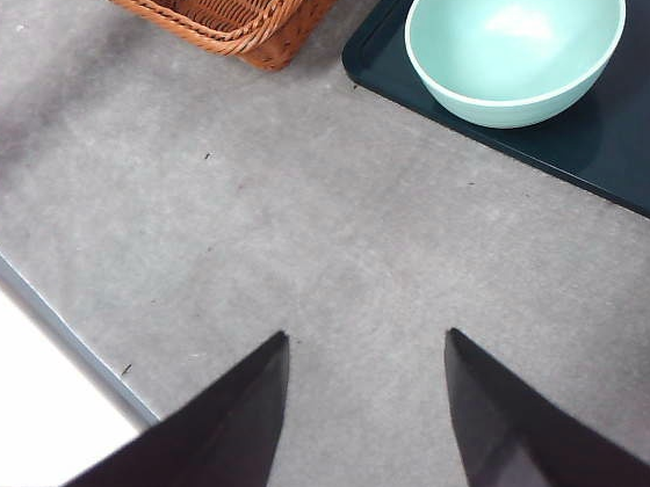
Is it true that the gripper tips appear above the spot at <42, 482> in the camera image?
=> yep
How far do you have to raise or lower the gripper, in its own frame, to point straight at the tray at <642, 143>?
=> 5 mm up
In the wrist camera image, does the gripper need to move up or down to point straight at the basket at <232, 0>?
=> up
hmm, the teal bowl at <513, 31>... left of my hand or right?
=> right
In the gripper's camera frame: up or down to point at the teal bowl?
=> up
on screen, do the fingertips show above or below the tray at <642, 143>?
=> below
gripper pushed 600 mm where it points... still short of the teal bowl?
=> nope
